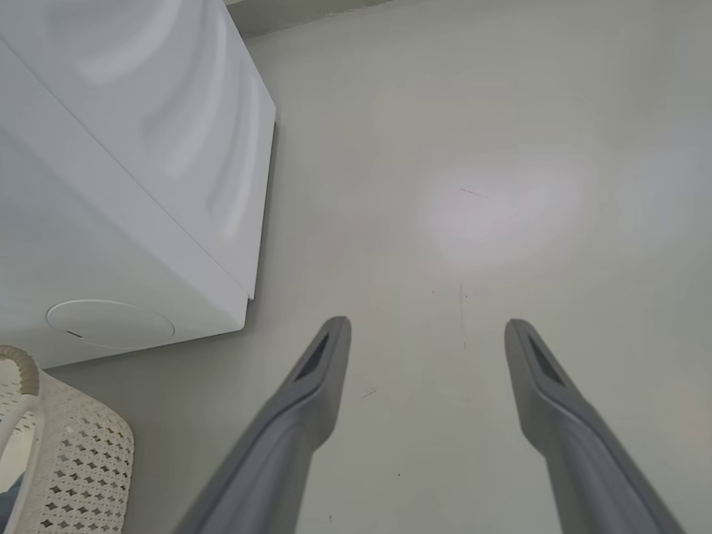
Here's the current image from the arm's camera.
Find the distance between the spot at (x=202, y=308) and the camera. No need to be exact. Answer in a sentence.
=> The depth of the spot at (x=202, y=308) is 389 millimeters.
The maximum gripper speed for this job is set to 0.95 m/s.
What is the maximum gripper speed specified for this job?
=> 0.95 m/s
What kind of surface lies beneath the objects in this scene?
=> The objects are on a smooth, light grey floor.
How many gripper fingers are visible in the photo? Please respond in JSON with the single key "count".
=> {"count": 2}
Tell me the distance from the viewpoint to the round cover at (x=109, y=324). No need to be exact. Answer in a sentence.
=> Seen from the camera, the round cover at (x=109, y=324) lies at a depth of 399 millimeters.
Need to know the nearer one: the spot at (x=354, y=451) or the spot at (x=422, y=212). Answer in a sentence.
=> The spot at (x=354, y=451) and the spot at (x=422, y=212) differ in depth, and the closer of them is the spot at (x=354, y=451).
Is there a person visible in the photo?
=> No, there is not.
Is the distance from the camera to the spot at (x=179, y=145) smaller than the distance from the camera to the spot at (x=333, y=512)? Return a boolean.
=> False
